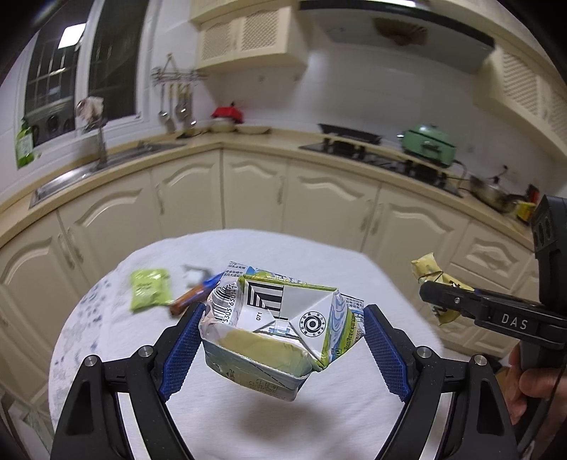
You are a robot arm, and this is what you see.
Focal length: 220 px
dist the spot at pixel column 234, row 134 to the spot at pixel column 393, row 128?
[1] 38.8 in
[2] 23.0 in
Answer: 1
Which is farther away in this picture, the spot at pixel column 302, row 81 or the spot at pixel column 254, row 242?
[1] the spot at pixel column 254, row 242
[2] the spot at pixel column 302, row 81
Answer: 2
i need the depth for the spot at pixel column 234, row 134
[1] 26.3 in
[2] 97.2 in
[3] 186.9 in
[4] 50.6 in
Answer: 4
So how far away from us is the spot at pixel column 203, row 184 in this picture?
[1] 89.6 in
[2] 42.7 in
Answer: 2
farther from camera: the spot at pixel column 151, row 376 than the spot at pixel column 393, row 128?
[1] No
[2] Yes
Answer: 1
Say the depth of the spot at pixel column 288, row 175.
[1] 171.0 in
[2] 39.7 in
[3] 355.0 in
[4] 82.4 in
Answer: 2
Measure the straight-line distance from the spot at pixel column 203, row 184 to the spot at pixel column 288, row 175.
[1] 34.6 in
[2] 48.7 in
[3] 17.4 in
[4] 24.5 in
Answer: 3
